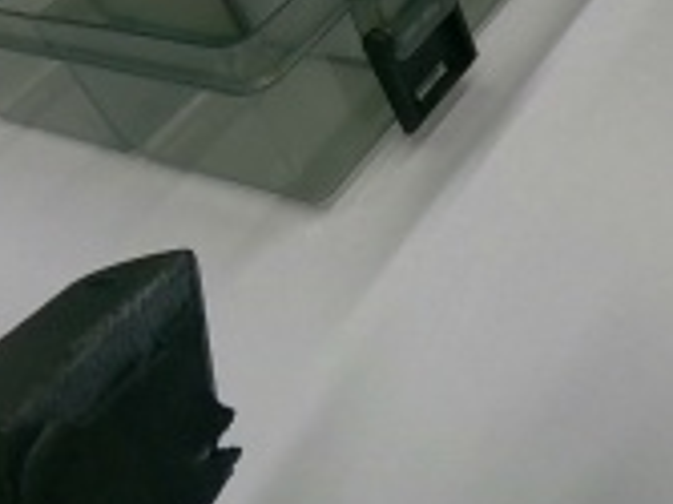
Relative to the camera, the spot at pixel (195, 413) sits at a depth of 9.6 centimeters.
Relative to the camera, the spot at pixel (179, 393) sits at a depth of 9.4 centimeters.
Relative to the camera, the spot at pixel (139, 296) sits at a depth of 9.0 centimeters.
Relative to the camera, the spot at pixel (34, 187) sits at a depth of 24.4 centimeters.
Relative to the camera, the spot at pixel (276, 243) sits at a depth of 19.5 centimeters.
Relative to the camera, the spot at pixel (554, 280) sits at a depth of 16.0 centimeters.
